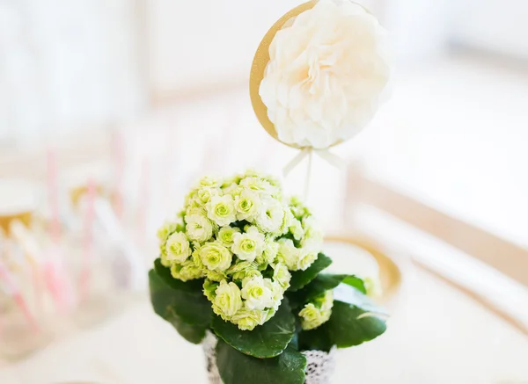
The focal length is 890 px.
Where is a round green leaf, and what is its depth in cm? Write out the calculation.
Pixel: (343, 329)
Endpoints: (299, 340), (383, 320)
Size in the image = √((383 − 299)² + (340 − 320)²) = 86 px
Actual size ≈ 7.8 cm
Depth = focal length × actual size / size in the image = 890 × 7.8 / 86 = 80.7 cm
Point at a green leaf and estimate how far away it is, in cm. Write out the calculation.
Pixel: (260, 335)
Endpoints: (218, 336), (294, 329)
Size in the image = √((294 − 218)² + (336 − 329)²) = 76 px
Actual size ≈ 6.5 cm
Depth = focal length × actual size / size in the image = 890 × 6.5 / 76 = 76.1 cm
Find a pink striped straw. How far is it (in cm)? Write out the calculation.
Pixel: (88, 239)
Endpoints: (83, 300), (91, 178)
Size in the image = √((91 − 83)² + (300 − 178)²) = 122 px
Actual size ≈ 15.3 cm
Depth = focal length × actual size / size in the image = 890 × 15.3 / 122 = 111.6 cm
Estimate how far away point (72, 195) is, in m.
1.344
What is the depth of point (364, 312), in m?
0.809
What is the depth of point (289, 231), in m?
0.781
